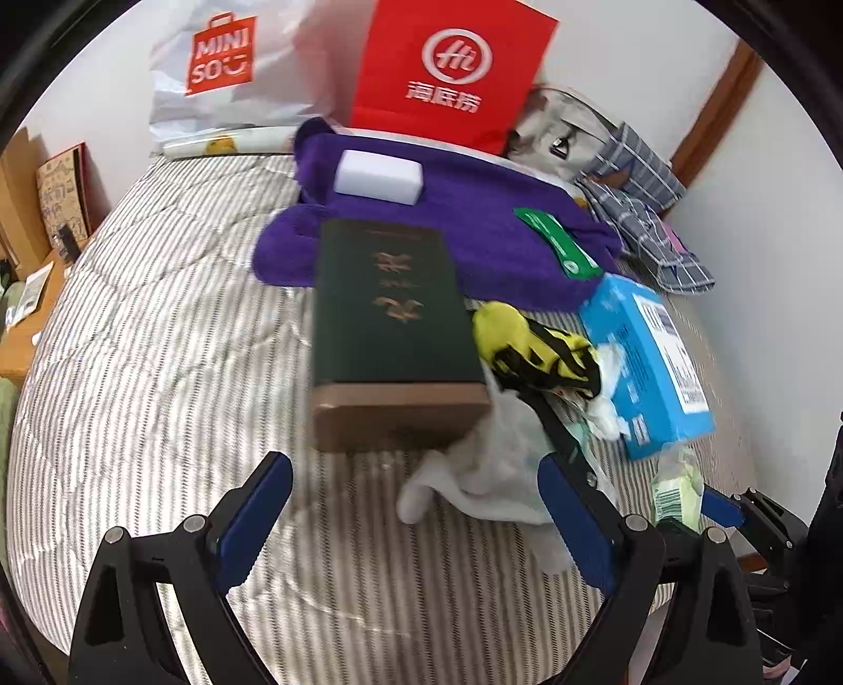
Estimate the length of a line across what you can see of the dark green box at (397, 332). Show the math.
Real size ≈ 7.3 cm
Edge pixels: (312, 335), (472, 331)
Size in the image = sqrt((472 - 312)^2 + (335 - 331)^2) = 160 px
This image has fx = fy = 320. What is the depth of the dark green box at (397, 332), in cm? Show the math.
Depth = focal length * real size / size in the image = 320 * 7.3 / 160 = 14.6 cm
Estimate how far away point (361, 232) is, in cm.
16.9
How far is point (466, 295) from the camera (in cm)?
24.9
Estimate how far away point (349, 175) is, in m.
0.260
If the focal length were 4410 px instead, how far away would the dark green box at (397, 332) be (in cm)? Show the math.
Depth = focal length * real size / size in the image = 4410 * 7.3 / 160 = 201.2 cm
